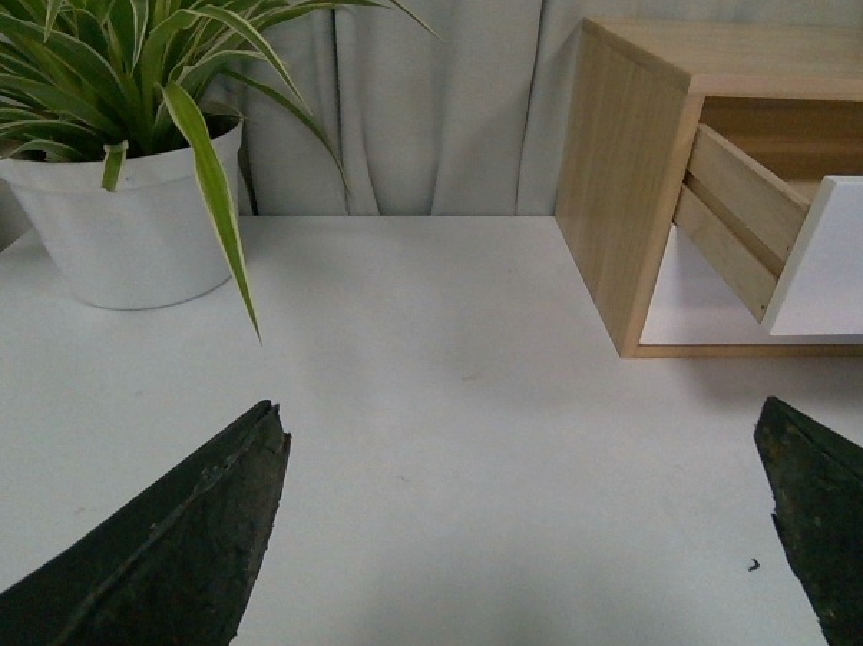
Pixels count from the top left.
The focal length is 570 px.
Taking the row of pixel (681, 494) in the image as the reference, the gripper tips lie above it.
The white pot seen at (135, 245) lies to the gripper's left.
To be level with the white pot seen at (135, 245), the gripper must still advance 32.2 cm.
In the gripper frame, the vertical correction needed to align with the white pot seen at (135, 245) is 10.7 cm down.
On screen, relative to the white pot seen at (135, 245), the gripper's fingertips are lower.
